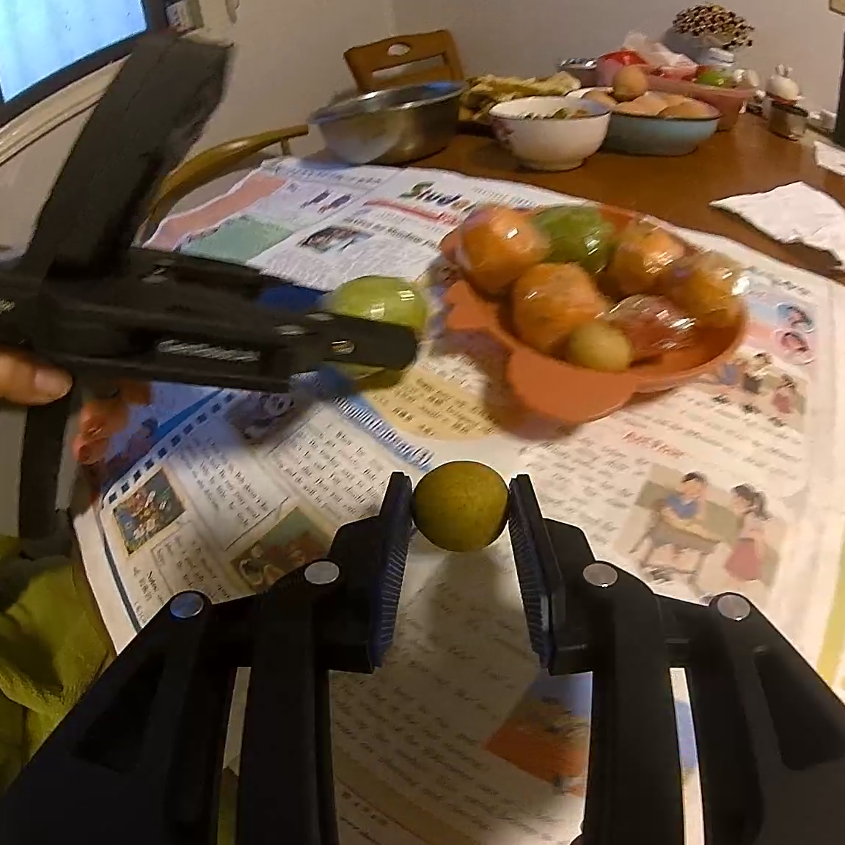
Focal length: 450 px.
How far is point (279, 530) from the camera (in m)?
0.157
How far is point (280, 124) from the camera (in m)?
1.044
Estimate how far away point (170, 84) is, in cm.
8.6
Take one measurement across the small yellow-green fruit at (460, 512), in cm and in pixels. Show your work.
Actual size ≈ 2.5 cm
Edges: (460, 461), (460, 551)
Apparent size = 551 − 461 = 90 px
